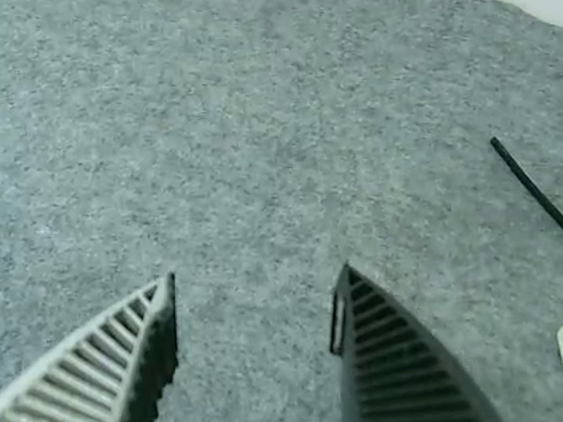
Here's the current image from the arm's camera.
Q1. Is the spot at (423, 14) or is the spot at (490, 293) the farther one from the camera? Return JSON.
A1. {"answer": "spot at (423, 14)"}

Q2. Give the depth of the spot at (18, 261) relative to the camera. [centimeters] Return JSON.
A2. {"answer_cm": 27.9}

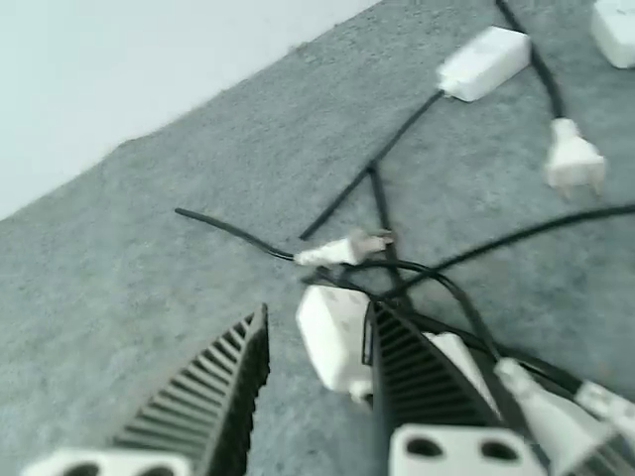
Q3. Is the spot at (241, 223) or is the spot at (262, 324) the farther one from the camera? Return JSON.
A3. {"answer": "spot at (241, 223)"}

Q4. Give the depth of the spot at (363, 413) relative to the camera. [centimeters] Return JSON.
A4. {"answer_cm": 19.0}

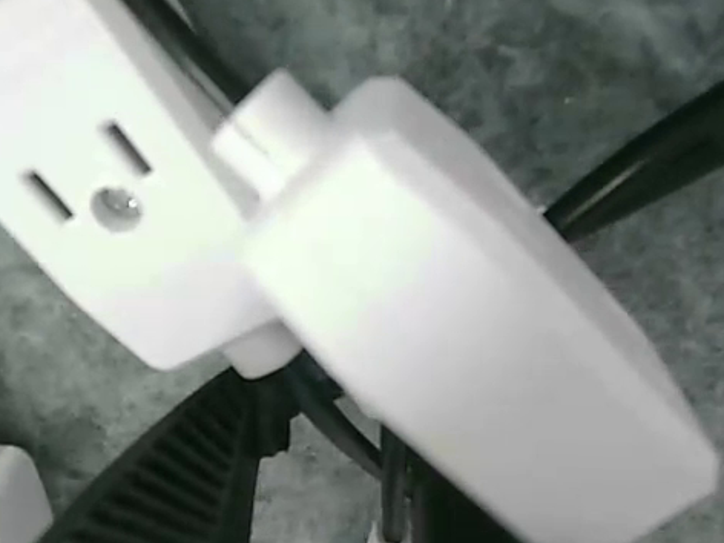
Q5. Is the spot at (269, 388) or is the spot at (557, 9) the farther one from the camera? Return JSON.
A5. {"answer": "spot at (269, 388)"}

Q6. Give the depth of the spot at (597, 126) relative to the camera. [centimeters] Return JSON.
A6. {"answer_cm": 9.5}

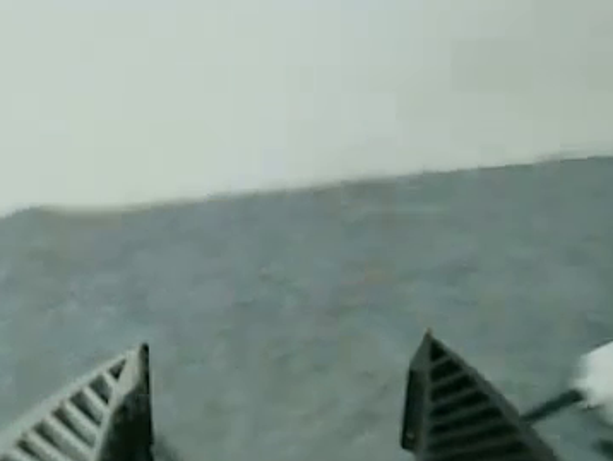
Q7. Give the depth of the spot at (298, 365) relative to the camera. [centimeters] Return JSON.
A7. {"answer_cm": 33.9}

